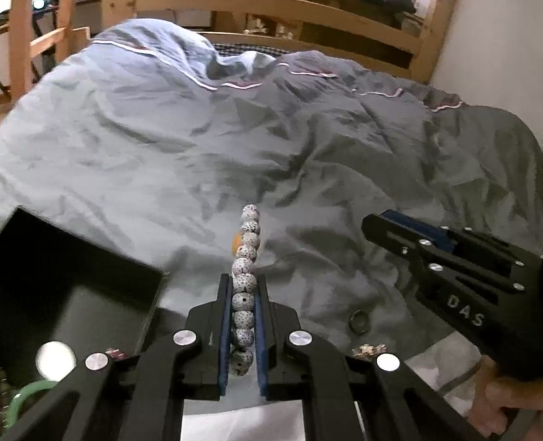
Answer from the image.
[request] distance from camera to the point at [74, 326]?
[reply] 6.2 inches
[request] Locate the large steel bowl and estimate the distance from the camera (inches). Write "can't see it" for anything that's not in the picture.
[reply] can't see it
[request] Give the pixel coordinates of a grey duvet. Write "can't see it" for anything that's not in the picture.
[reply] [201, 152]
[request] Locate an open black jewelry box with one point. Write "can't see it" for anything that's not in the picture.
[reply] [19, 307]
